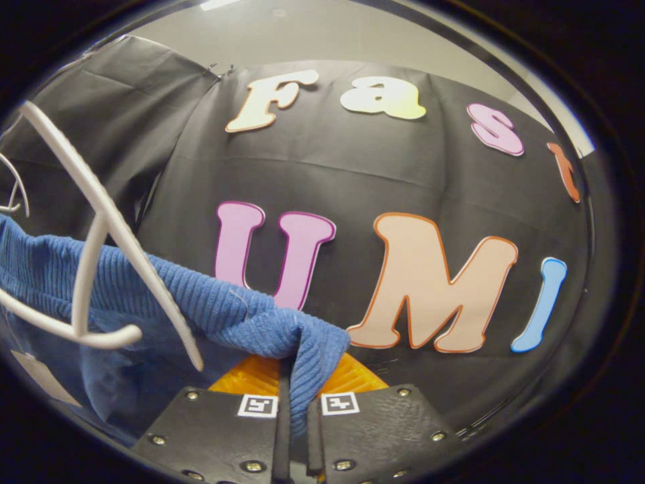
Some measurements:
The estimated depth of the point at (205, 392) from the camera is 2.1 inches.
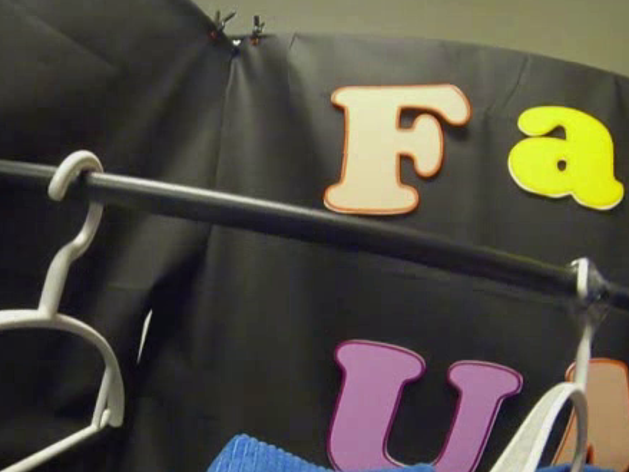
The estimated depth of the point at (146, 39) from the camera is 29.3 inches.
